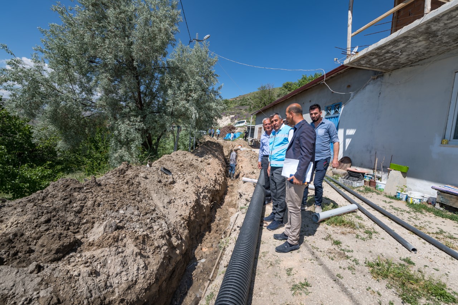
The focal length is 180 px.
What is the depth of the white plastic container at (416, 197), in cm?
442.6
